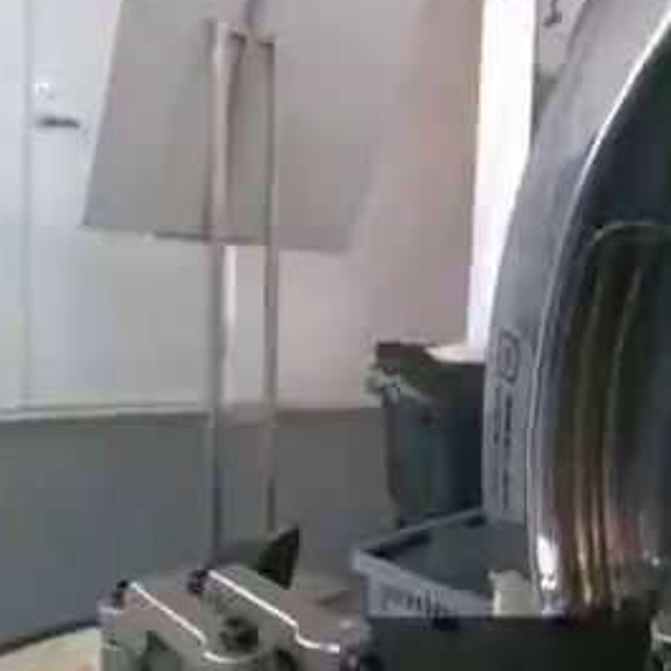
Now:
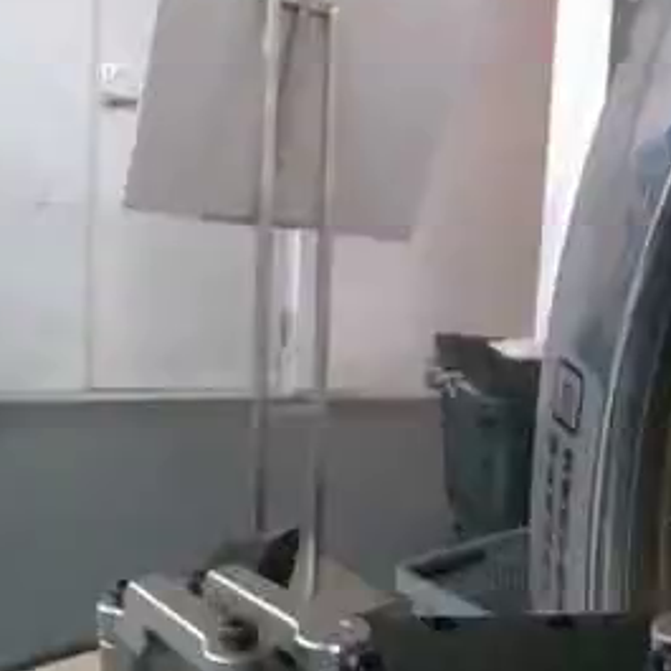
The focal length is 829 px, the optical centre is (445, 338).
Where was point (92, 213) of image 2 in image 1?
[27, 232]
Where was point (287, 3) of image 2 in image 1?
[235, 34]
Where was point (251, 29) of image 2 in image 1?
[201, 58]
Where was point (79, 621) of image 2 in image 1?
[44, 622]
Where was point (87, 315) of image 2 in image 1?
[24, 333]
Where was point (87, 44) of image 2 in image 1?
[20, 64]
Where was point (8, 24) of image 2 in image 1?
out of view
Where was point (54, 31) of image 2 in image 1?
out of view
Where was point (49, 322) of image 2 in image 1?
out of view
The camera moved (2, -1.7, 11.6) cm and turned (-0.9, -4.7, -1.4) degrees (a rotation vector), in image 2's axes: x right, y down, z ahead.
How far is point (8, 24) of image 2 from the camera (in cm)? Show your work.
Match in image 1: out of view, so can't triangulate
Depth by eye ≈ 285.8 cm
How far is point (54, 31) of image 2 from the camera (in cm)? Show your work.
Match in image 1: out of view, so can't triangulate
Depth by eye ≈ 291.3 cm
